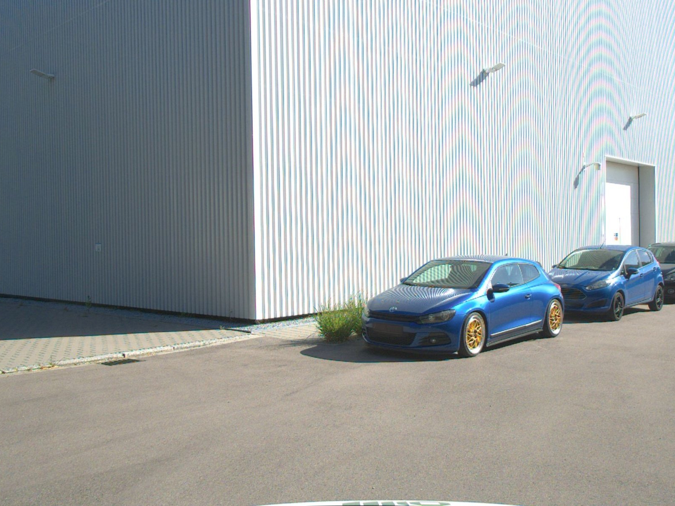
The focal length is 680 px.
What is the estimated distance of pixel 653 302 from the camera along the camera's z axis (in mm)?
15465

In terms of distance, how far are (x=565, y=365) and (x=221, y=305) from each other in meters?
7.17

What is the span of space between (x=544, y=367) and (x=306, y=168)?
6831 mm

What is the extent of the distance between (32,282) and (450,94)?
1305 centimetres

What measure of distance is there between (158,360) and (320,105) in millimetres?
6555

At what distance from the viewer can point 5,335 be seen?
13.0 meters

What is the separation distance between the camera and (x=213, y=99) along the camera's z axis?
45.6 ft

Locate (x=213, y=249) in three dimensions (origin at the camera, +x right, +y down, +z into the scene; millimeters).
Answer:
(-2522, -63, 13956)

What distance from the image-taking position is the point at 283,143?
13.5 metres

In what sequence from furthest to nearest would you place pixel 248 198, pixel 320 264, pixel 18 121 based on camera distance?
pixel 18 121 > pixel 320 264 > pixel 248 198

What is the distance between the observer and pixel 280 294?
1344 centimetres

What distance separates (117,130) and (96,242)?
283 centimetres

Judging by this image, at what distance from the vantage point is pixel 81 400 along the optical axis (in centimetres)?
713

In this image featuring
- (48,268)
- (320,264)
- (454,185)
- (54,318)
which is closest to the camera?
(320,264)

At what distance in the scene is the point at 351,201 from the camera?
587 inches

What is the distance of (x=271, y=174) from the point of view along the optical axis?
43.6 ft

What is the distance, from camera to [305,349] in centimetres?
1057

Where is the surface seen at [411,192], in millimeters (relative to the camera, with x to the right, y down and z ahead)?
(1793, -1386, 16456)

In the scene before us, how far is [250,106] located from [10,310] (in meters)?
9.37

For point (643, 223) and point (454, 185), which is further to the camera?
point (643, 223)

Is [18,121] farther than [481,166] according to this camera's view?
Yes

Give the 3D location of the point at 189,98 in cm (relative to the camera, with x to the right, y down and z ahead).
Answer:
(-313, -310, 1448)

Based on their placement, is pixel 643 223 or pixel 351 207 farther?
pixel 643 223
